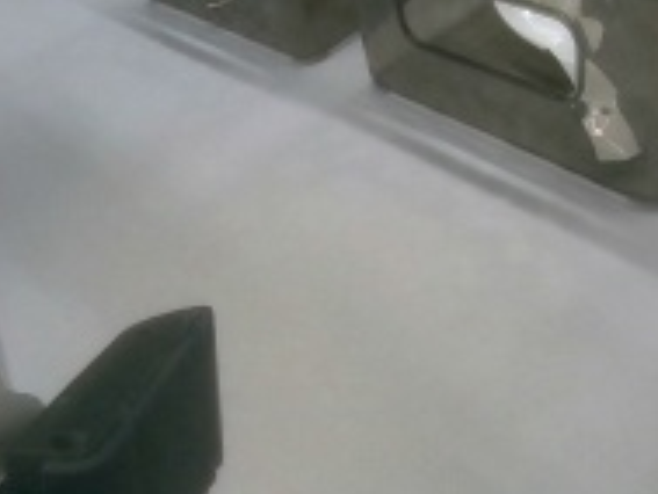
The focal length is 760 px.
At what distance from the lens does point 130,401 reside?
0.07m

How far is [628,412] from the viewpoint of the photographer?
19.6 centimetres

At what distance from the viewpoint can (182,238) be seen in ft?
0.96

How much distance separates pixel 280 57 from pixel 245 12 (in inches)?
1.06

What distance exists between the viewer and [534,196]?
266 millimetres

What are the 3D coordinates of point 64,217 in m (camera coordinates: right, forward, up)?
(-0.106, 0.319, 0.011)

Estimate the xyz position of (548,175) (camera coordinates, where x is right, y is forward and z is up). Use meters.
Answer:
(0.080, 0.272, 0.026)

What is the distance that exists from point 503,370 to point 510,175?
8.9cm

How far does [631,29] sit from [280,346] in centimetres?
14.0

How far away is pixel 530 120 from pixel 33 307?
0.19 metres

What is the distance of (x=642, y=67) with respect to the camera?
0.708 feet

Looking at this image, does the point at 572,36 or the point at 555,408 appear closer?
the point at 555,408

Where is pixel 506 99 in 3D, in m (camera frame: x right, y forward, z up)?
(0.064, 0.271, 0.053)

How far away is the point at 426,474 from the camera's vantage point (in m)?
0.20

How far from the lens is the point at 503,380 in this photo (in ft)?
0.70

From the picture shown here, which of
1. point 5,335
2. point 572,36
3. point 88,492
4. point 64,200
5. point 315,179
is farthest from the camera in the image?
point 64,200

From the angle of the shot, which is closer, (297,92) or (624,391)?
(624,391)

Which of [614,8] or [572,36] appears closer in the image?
[614,8]

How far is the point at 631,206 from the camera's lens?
25.1 centimetres

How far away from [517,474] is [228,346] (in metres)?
0.10

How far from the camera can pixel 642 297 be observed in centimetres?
22.3

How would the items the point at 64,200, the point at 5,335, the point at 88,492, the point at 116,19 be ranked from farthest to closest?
the point at 116,19 → the point at 64,200 → the point at 5,335 → the point at 88,492

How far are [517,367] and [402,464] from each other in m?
0.04
